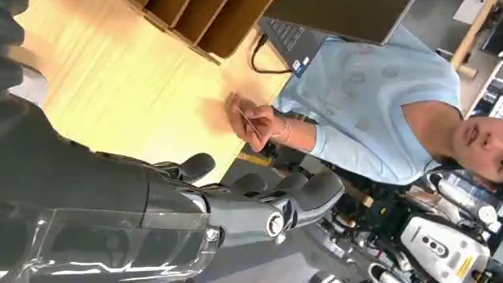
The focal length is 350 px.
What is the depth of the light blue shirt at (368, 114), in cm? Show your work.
Real size: about 41.3 cm
Endpoints: (331, 162), (424, 44)
Size in pixels = sqrt((424 - 331)^2 + (162 - 44)^2) = 150 px
Depth = focal length * real size / size in pixels = 350 * 41.3 / 150 = 96.4 cm
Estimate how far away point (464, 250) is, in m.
1.69
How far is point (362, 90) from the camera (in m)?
0.97
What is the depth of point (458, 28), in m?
2.64
